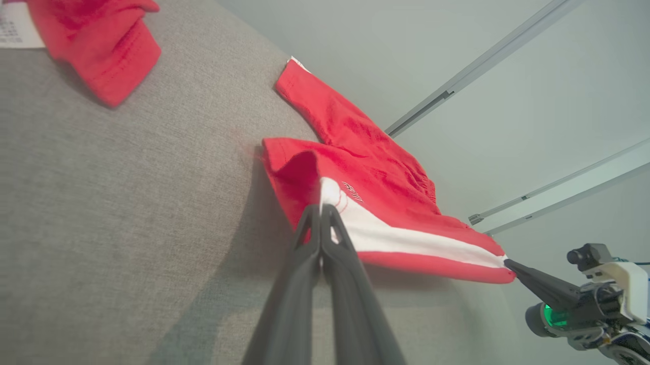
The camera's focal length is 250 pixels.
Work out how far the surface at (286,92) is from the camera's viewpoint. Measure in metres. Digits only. 0.28
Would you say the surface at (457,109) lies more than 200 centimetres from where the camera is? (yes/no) no
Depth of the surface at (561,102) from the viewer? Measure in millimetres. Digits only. 859
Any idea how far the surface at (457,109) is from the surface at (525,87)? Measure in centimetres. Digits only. 22
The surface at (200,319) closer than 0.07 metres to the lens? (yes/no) no
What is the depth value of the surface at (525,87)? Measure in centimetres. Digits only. 80
